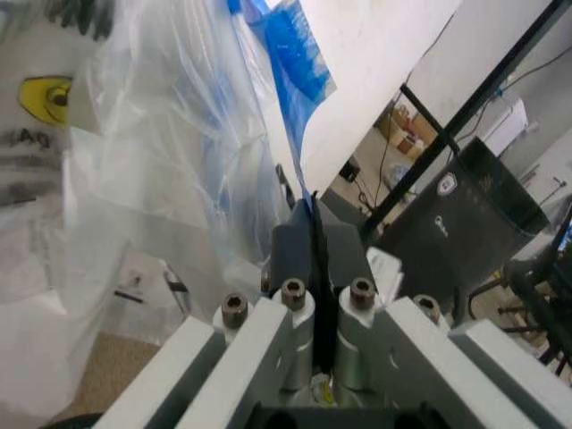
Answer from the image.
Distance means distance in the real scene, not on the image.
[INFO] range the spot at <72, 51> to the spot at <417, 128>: 370cm
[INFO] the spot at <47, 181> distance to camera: 36cm
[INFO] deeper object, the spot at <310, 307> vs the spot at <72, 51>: The spot at <72, 51>
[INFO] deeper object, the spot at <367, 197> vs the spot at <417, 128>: The spot at <417, 128>
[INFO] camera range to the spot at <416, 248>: 68cm
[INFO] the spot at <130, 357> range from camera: 57cm
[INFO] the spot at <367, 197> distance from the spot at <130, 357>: 167cm
